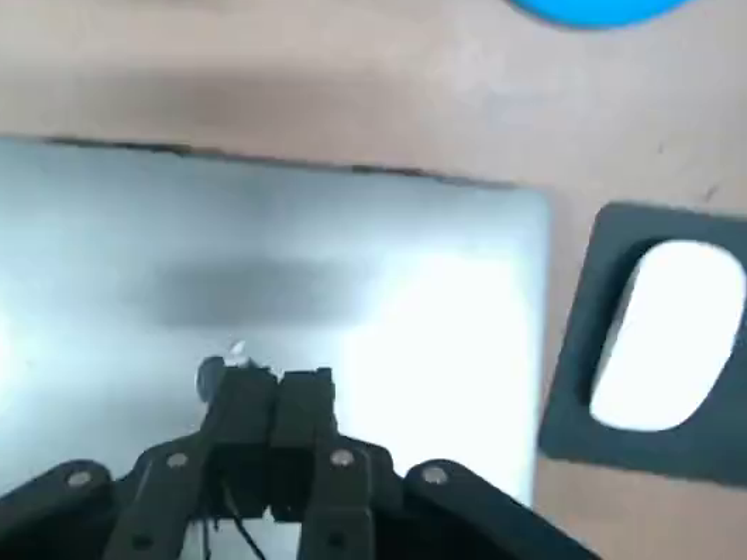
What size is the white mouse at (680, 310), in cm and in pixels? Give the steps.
Real size: about 11.0 cm
Endpoints: (640, 431), (703, 243)
Size in the image = sqrt((703 - 640)^2 + (431 - 243)^2) = 198 px
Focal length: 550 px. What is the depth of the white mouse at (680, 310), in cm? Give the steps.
Depth = focal length * real size / size in the image = 550 * 11.0 / 198 = 30.6 cm
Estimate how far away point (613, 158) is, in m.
0.287
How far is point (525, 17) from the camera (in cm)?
27.2
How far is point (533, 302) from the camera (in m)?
0.264
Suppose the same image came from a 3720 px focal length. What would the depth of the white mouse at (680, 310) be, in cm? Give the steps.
Depth = focal length * real size / size in the image = 3720 * 11.0 / 198 = 206.7 cm
